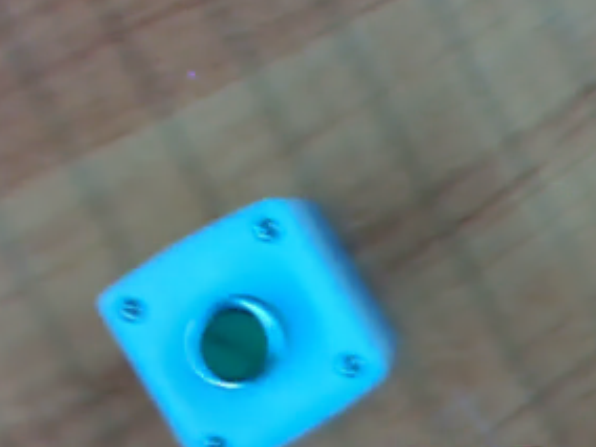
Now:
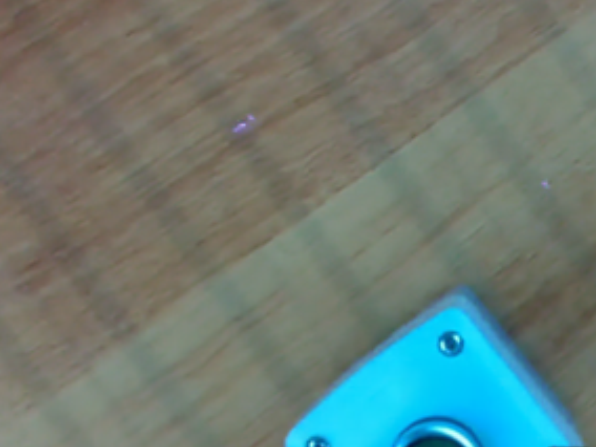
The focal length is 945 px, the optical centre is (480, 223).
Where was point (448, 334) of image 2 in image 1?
[266, 221]
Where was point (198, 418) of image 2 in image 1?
[41, 291]
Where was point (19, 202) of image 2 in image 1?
out of view
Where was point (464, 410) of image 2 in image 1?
[274, 293]
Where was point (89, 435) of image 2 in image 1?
out of view
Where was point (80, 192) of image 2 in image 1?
out of view
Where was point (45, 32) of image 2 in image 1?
out of view
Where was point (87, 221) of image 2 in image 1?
out of view
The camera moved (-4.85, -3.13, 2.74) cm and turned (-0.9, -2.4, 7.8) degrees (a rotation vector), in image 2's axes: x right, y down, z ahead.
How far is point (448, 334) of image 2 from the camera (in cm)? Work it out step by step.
Same point in image 1: (266, 221)
Lens distortion: small
Without the rotation = (266, 221) rotated by (0.9, 2.4, -7.8) degrees = (308, 232)
Shift in x = 308 - 448 = -140 px
Pixels from centre = 308 - 480 = -172 px
Depth = (focal length * move right - pixels from centre * move ahead) / shift = (945 * (-4.85) - (-172) * 2.74) / (-140) = (-4583.25 - (-471.28)) / (-140) = -4111.97 / (-140) = 29.4 cm
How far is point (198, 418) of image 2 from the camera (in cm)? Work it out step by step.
Same point in image 1: (41, 291)
Lens distortion: small
Without the rotation = (41, 291) rotated by (0.9, 2.4, -7.8) degrees = (101, 330)
Shift in x = 101 - 198 = -97 px
Pixels from centre = 101 - 480 = -379 px
Depth = (focal length * move right - pixels from centre * move ahead) / shift = (945 * (-4.85) - (-379) * 2.74) / (-97) = (-4583.25 - (-1038.46)) / (-97) = -3544.79 / (-97) = 36.5 cm
